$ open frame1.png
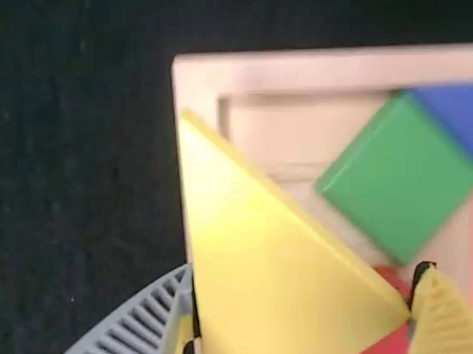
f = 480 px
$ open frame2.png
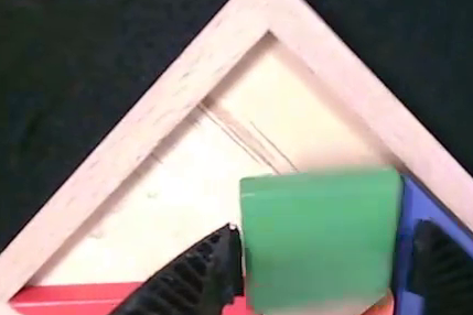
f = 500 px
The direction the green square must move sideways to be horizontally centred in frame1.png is left.
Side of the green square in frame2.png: right.
